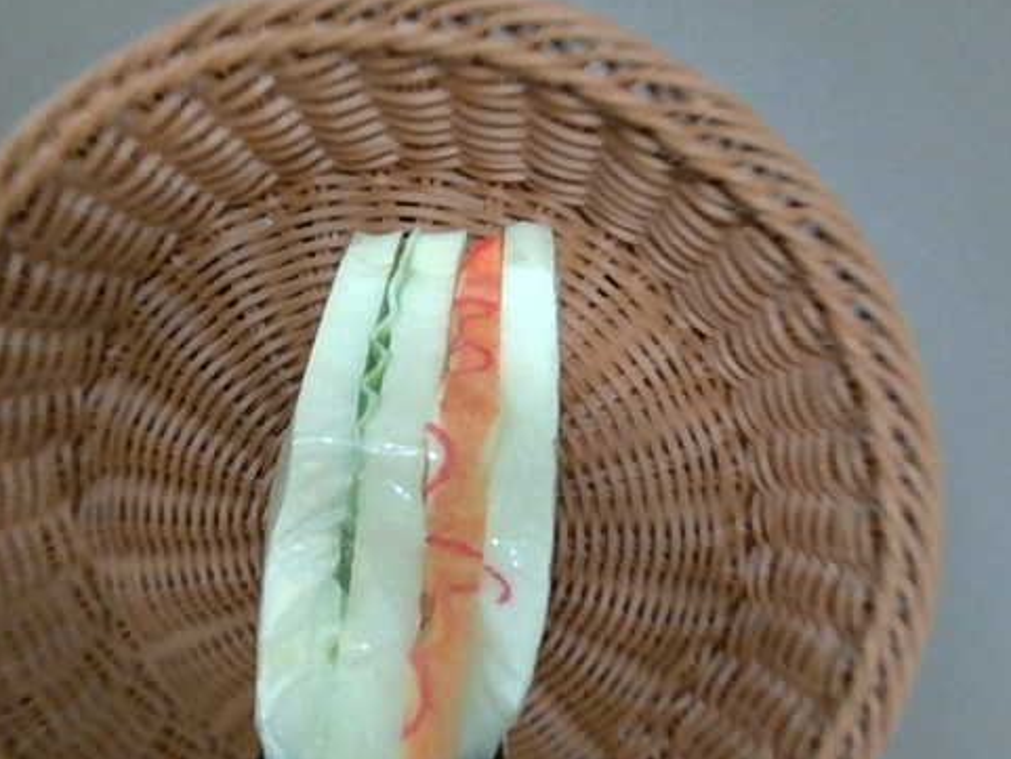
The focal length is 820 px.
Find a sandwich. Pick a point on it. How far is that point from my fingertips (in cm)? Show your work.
Where the fingertips would meet: at (395, 734), depth ≈ 16.3 cm
Sandwich: at (406, 587), depth ≈ 13.8 cm
Ahead = object depth - fingertip depth = 13.8 - 16.3 = -2.5 cm
Right of the fingertips ≈ 0.4 cm
Down from the fingertips ≈ -3.3 cm
Straight-line distance = sqrt(ahead^2 + right^2 + down^2) = sqrt((-2.5)^2 + 0.4^2 + (-3.3)^2) = 4.2 cm
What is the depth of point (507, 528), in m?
0.142
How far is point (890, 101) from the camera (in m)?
0.237
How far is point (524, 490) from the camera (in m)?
0.144
